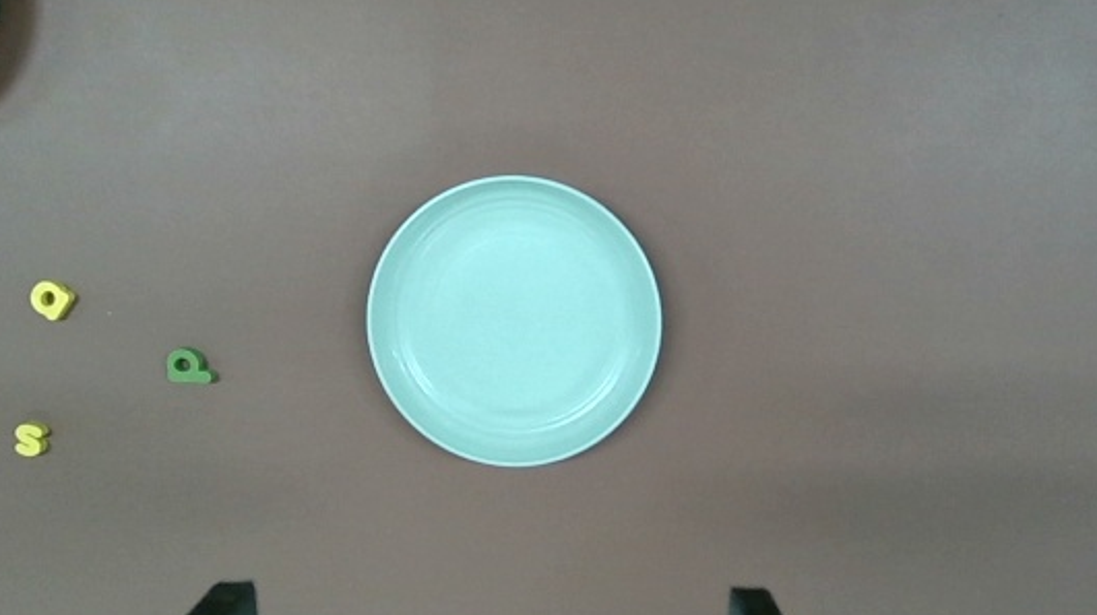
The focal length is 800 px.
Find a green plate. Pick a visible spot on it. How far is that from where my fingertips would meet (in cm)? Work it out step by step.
Where the fingertips would meet: at (500, 605), depth ~ 16.4 cm
Green plate: at (513, 296), depth ~ 55.3 cm
Forward = object depth - fingertip depth = 55.3 - 16.4 = 38.9 cm
Right of the fingertips ~ -1.6 cm
Down from the fingertips ~ -7.3 cm
Straight-line distance = sqrt(forward**2 + right**2 + down**2) = sqrt(38.9**2 + (-1.6)**2 + (-7.3)**2) = 39.6 cm
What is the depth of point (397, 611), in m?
0.60
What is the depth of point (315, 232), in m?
0.56
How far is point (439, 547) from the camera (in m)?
0.59
